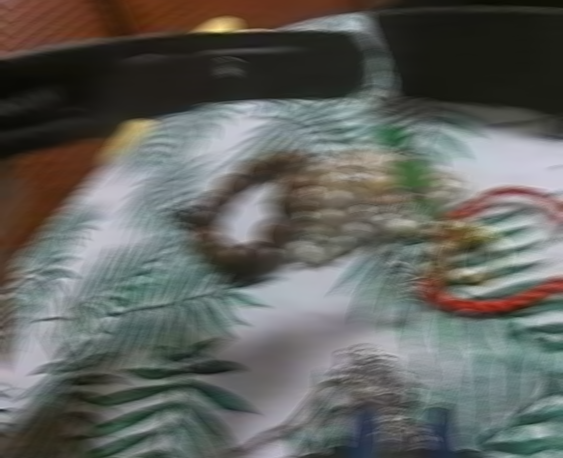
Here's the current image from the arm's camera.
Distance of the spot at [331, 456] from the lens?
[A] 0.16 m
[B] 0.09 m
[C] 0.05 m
B
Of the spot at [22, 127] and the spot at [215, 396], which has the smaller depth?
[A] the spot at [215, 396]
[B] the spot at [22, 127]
B
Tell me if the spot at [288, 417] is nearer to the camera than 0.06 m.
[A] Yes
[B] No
B
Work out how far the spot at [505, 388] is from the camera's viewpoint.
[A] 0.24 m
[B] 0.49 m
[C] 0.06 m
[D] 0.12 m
D
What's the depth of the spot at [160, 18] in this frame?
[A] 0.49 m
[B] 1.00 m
B
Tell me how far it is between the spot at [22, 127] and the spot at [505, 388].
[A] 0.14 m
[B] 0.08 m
A
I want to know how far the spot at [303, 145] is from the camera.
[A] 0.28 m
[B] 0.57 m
A
